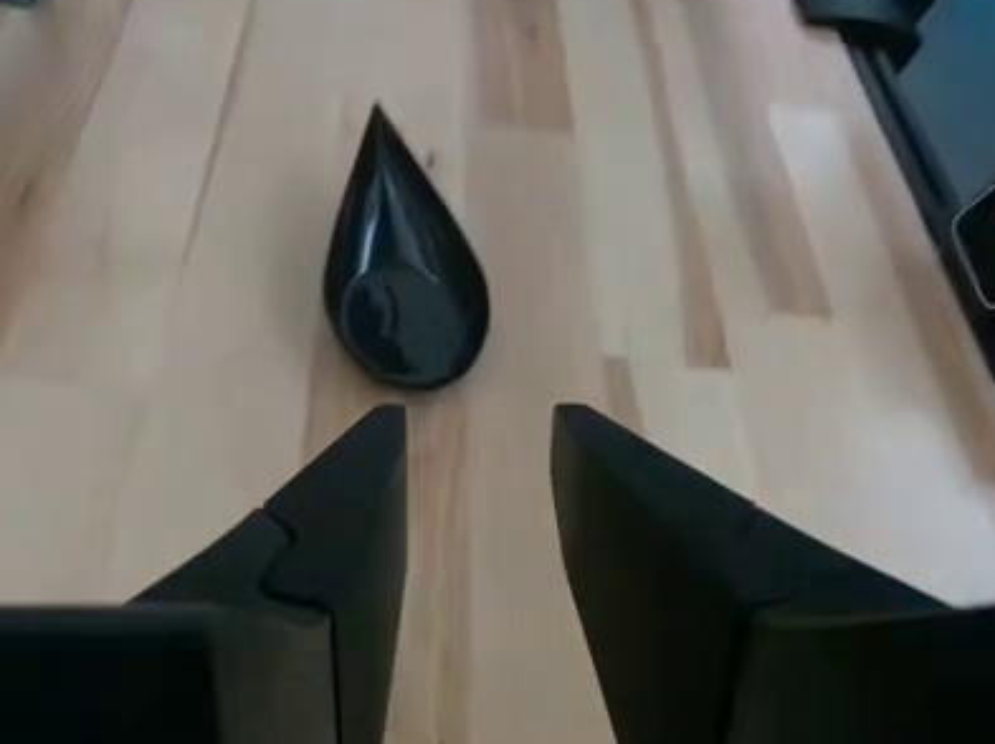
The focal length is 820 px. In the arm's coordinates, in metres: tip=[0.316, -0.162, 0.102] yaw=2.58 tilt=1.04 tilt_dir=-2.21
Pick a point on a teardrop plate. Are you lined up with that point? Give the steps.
Teardrop plate: pixel (406, 297)
Spot straight below the gripper: (392, 678)
Offset right in the picture ≈ 0.000 m
Offset up in the picture ≈ 0.105 m
Picture right, in the arm's axes = (cos(yaw), sin(yaw)) = (cos(2.58), sin(2.58)) = (-0.846, 0.533)
Picture up, in the arm's axes = (-sin(yaw), cos(yaw)) = (-0.533, -0.846)
Move = offset right * picture right + offset up * picture up = 0.000 * (-0.846, 0.533) + 0.105 * (-0.533, -0.846) = (-0.056, -0.089) m
Target = tip + move = (0.316, -0.162) + (-0.056, -0.089) = (0.260, -0.251) m
Distance to move = sqrt((-0.056)^2 + (-0.089)^2) = 0.105 m
Lined up (within 0.02 m)? 0.105 >= 0.02, so no
